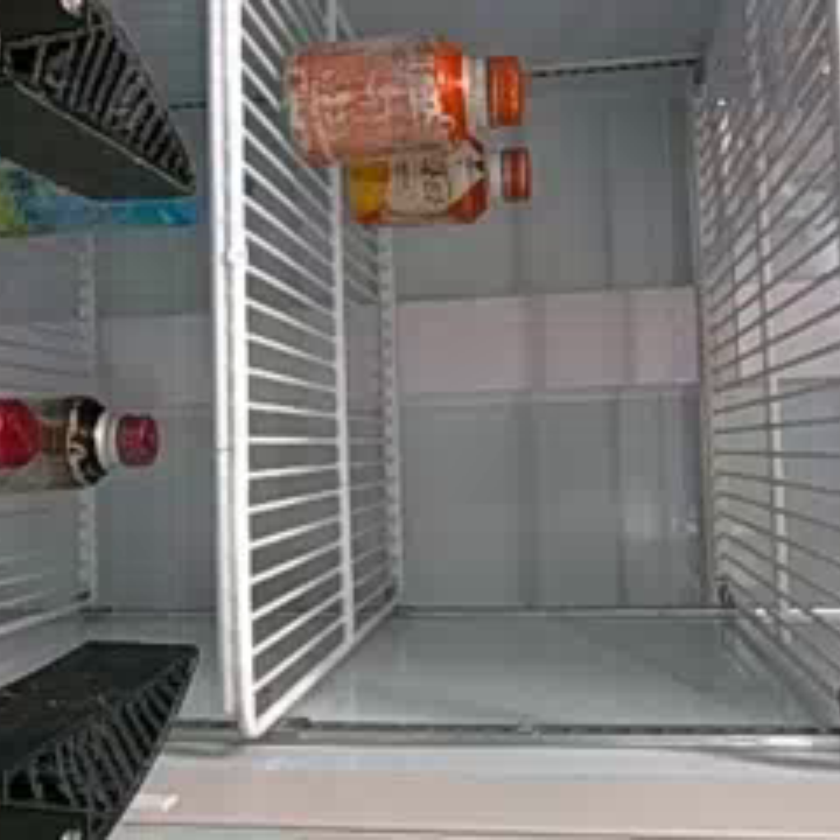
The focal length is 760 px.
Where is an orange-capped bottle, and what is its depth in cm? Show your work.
Pixel: (421, 187)
Edges: (352, 190), (530, 177)
Apparent size = sqrt((530 - 352)^2 + (190 - 177)^2) = 178 px
Actual size: about 12.6 cm
Distance from the camera = focal length * actual size / apparent size = 760 * 12.6 / 178 = 53.8 cm
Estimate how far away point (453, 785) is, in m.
0.32
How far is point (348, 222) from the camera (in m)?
0.66
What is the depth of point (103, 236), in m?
0.72
